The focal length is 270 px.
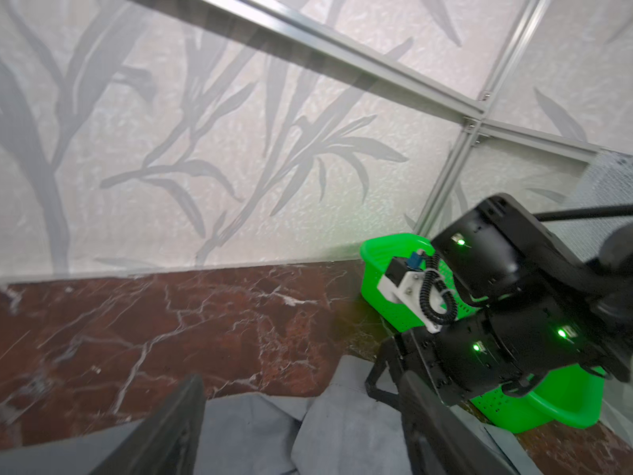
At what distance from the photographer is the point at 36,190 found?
338 millimetres

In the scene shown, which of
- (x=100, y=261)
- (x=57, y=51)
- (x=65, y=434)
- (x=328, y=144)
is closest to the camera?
(x=65, y=434)

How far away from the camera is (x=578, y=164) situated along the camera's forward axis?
1.768 ft

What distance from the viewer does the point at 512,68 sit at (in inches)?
24.30

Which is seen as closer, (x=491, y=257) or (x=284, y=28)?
(x=491, y=257)

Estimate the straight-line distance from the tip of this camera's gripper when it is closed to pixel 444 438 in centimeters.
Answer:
4.6

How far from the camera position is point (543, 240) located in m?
0.20

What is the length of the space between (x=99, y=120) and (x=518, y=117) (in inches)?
31.43

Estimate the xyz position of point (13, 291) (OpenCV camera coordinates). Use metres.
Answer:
(-0.401, 0.067, 0.330)

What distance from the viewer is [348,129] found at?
1.758 feet

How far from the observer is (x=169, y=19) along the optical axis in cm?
32.4

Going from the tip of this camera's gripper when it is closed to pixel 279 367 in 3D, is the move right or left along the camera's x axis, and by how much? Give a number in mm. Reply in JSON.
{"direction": "left", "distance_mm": 46}

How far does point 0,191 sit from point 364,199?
62.2 centimetres

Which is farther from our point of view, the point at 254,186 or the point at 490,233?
the point at 254,186

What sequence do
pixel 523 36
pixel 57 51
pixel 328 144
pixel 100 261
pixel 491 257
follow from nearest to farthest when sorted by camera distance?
pixel 491 257 → pixel 57 51 → pixel 100 261 → pixel 328 144 → pixel 523 36

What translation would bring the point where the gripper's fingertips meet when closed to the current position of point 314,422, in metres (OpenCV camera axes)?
(0.003, 0.151, 0.218)

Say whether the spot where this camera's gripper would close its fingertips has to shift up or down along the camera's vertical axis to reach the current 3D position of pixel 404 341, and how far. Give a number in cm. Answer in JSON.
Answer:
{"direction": "down", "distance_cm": 4.3}

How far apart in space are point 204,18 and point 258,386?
453 mm

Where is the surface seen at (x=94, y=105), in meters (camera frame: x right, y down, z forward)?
(-0.287, -0.159, 0.327)

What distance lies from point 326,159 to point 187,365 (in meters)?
0.41

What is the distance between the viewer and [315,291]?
524mm

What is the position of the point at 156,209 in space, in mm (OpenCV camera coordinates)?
(-265, -43, 427)

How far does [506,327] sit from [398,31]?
48.9 cm

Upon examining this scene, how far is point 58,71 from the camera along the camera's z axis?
0.974 ft

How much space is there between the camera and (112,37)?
30.6cm

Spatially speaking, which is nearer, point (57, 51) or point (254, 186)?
point (57, 51)

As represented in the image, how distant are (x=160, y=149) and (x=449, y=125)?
637 mm
